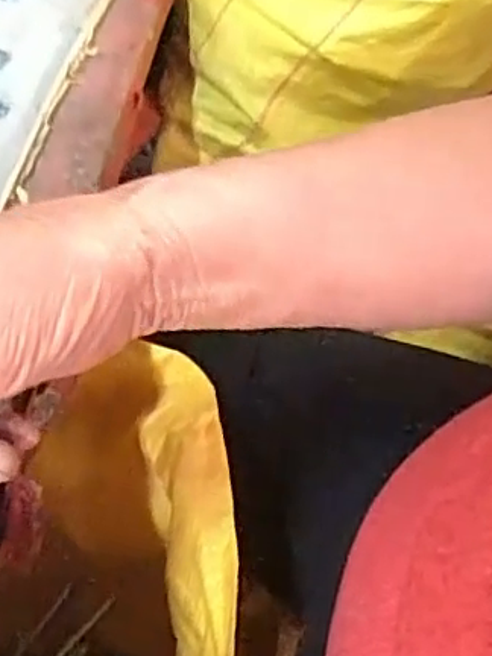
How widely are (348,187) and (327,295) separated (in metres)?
0.041

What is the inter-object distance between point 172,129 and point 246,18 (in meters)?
0.096

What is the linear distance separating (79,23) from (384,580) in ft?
1.186

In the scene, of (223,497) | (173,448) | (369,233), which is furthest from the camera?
(173,448)

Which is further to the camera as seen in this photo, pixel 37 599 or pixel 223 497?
pixel 37 599

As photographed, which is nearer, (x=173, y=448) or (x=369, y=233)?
(x=369, y=233)

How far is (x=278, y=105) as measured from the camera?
0.593 m

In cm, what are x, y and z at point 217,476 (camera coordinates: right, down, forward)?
(-1.4, 6.9, 41.3)

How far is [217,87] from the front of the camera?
589 millimetres

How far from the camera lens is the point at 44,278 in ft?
0.801

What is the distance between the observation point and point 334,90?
583 mm

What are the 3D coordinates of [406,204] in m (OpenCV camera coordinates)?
(0.056, -0.044, 0.312)

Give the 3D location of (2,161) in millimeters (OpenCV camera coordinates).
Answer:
(-124, -85, 430)

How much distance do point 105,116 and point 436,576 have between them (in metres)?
0.302

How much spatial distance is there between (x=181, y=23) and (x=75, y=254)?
392 millimetres

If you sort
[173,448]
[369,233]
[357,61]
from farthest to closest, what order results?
[357,61], [173,448], [369,233]

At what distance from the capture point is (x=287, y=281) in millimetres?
311

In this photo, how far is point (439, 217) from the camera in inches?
12.48

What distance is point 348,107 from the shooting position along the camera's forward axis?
1.955 ft

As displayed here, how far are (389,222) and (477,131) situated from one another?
5.3cm

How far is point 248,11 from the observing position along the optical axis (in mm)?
562

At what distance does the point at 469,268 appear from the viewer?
0.329 m

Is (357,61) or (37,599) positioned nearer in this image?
(357,61)
